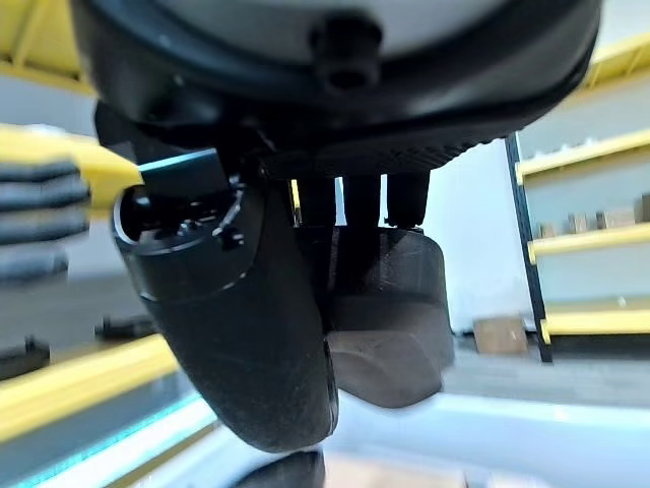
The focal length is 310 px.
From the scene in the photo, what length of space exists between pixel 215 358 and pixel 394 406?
0.069 metres

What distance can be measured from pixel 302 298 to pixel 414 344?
0.128 ft

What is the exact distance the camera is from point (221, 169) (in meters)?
0.058

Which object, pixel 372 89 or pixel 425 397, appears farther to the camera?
pixel 425 397

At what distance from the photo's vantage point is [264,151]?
2.40 inches

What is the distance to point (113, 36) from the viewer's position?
0.146ft

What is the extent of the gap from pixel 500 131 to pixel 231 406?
0.088 metres

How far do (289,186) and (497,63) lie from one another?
0.183ft

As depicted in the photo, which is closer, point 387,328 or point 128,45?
point 128,45

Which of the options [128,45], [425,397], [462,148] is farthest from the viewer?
[425,397]

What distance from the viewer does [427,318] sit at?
85 mm

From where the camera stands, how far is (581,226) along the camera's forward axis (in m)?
1.469

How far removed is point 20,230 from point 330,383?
0.638 ft

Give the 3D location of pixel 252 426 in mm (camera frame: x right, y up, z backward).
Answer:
(-19, -47, -82)

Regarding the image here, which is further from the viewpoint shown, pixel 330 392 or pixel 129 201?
pixel 330 392

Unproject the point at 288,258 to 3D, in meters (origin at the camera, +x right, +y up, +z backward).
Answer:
(-0.007, -0.002, -0.065)

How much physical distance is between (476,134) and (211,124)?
5.1 centimetres

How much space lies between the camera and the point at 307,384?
7.7 cm

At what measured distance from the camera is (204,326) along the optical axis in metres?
0.062

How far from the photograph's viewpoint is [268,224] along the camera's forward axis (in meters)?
0.060

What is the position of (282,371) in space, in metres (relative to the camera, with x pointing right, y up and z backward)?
(-0.010, -0.028, -0.072)

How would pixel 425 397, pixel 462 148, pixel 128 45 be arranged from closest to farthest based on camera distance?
1. pixel 128 45
2. pixel 462 148
3. pixel 425 397

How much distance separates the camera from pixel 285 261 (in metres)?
0.064
